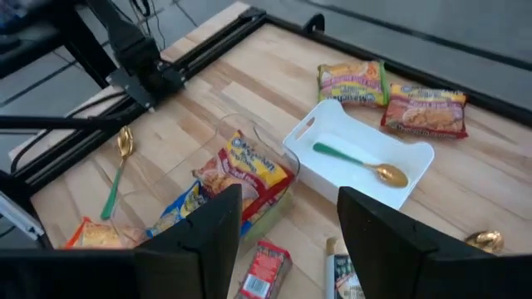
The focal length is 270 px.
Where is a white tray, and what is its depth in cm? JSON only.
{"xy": [353, 134], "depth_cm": 48.6}
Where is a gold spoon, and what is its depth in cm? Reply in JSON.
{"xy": [486, 240], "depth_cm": 36.6}
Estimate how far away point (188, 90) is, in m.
0.677
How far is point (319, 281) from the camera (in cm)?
38.9
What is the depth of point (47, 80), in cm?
232.5
